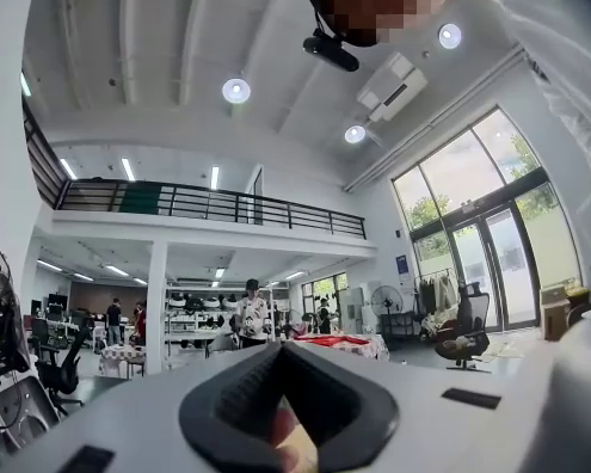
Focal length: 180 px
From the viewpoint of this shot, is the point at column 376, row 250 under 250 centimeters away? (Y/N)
N.
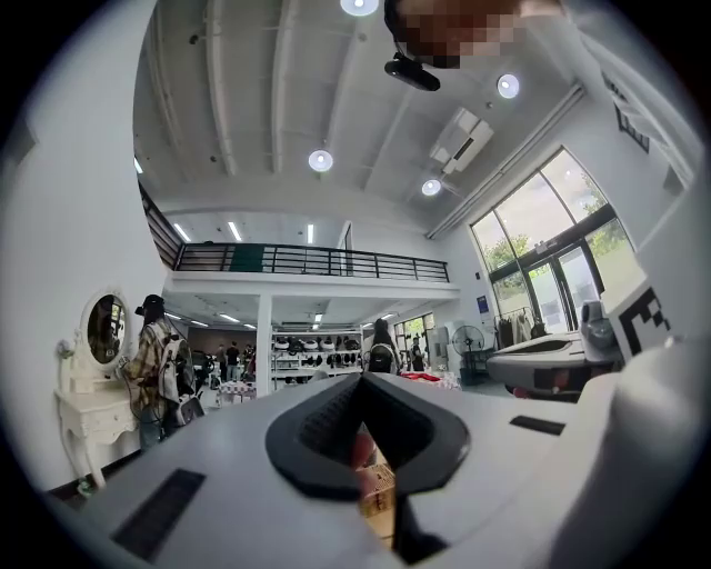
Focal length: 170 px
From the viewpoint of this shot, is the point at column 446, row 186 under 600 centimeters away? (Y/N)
Y.
